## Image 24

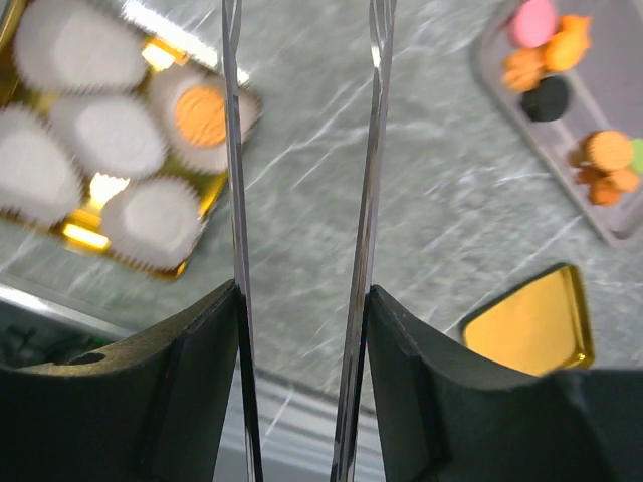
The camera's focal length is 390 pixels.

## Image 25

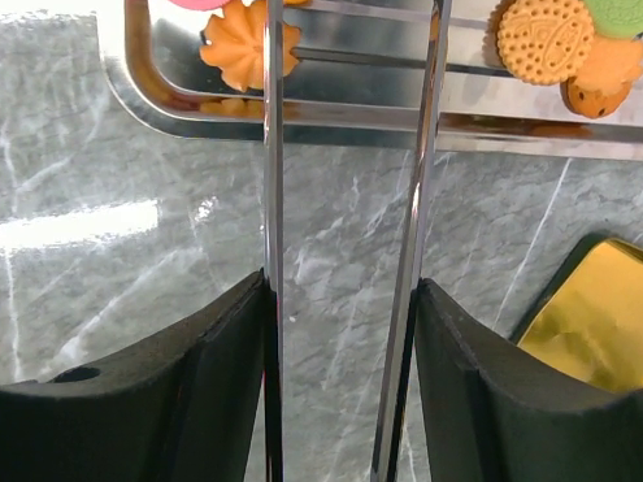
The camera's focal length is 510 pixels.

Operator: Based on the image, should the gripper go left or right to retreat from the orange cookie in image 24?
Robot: Right.
